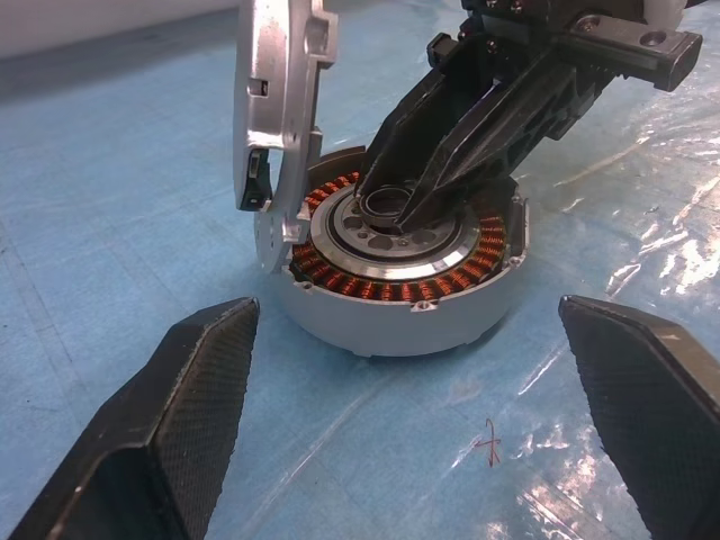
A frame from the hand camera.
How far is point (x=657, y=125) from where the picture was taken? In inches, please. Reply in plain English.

Along the camera's viewing axis, point (x=657, y=125) is 10.6 inches out.

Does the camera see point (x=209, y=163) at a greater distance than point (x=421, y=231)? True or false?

true

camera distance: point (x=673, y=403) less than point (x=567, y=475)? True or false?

true

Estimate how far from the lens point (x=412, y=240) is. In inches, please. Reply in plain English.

The distance from the camera to point (x=412, y=240) is 6.0 inches.

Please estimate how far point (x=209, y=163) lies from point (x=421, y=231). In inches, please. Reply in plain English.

Measured point to point, point (x=209, y=163) and point (x=421, y=231) are 6.5 inches apart.

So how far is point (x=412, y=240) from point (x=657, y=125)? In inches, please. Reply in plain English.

The 3D distance between point (x=412, y=240) and point (x=657, y=125) comes to 8.5 inches.

